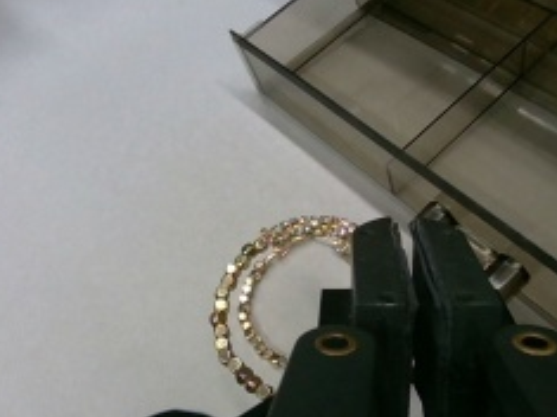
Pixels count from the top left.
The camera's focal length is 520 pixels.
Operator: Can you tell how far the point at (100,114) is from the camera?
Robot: 23.2 centimeters
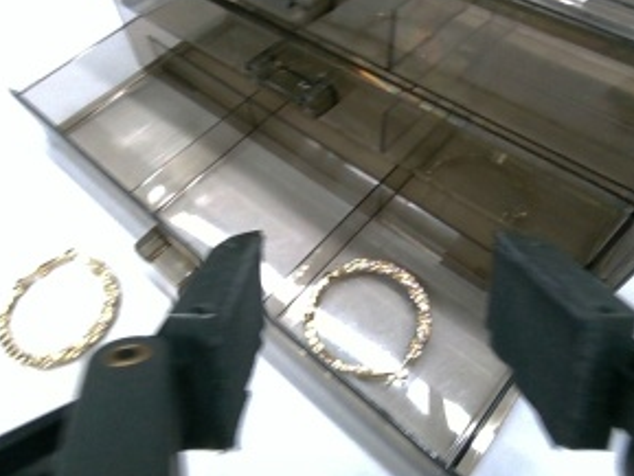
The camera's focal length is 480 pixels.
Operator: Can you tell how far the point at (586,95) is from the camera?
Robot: 9.8 centimeters
